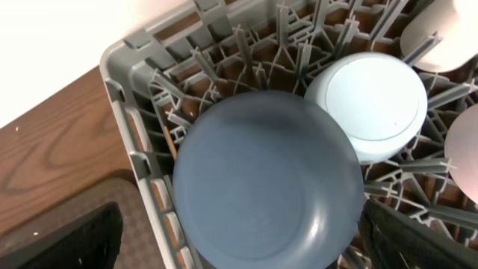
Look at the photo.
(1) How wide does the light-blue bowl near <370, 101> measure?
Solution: 9.7 centimeters
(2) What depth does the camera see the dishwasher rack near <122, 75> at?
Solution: 30.9 centimeters
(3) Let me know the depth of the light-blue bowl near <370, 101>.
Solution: 22.3 centimeters
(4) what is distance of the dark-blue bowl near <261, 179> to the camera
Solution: 21.0 centimeters
